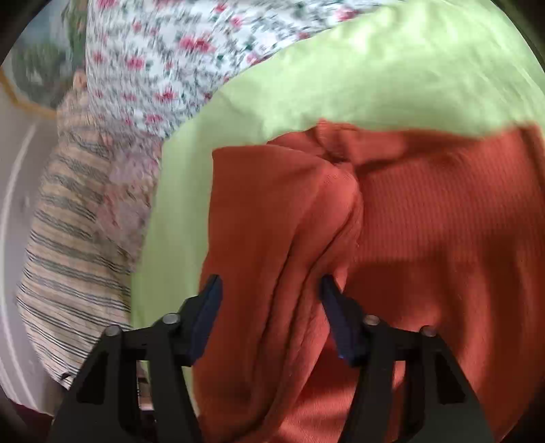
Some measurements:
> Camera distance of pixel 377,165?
12.2 centimeters
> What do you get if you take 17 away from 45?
28
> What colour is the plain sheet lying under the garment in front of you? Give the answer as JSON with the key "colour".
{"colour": "light green"}
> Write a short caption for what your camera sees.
Gripper over a rumpled rust-coloured garment
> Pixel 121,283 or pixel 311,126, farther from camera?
pixel 121,283
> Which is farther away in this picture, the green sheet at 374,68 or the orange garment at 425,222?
the green sheet
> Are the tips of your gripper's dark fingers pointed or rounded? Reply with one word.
Rounded
